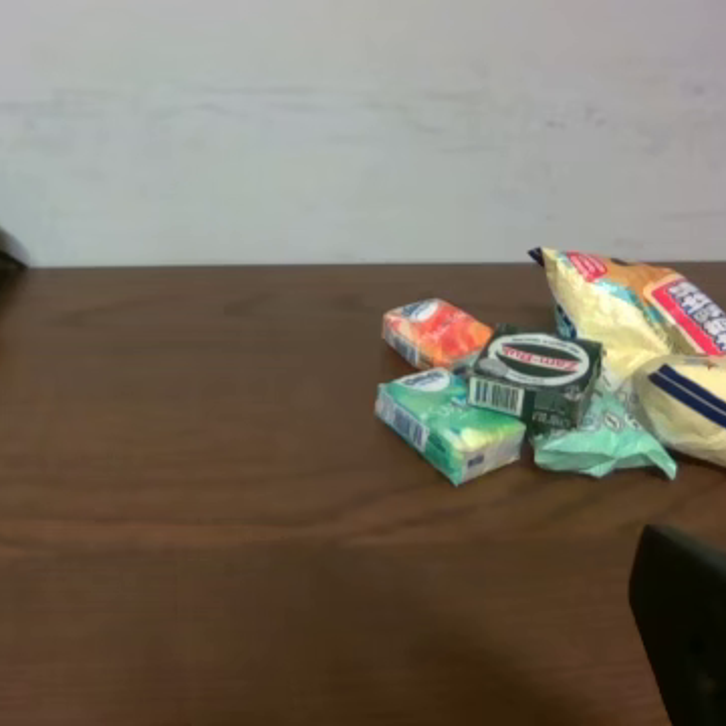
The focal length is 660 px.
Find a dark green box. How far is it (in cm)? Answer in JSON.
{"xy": [537, 374], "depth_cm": 36.7}
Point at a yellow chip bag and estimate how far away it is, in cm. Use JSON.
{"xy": [692, 364], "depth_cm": 34.8}
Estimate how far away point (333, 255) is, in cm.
60.9
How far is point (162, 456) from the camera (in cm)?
37.8
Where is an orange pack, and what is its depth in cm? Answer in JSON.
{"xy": [436, 331], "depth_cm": 45.6}
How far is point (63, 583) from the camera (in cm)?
30.1
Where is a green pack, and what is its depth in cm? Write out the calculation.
Position in the image: (452, 422)
Endpoints: (401, 377), (503, 466)
Apparent span = sqrt((503 - 401)**2 + (466 - 377)**2) = 135 px
Physical span ~ 7.8 cm
Distance = focal length * physical span / apparent span = 660 * 7.8 / 135 = 38.1 cm
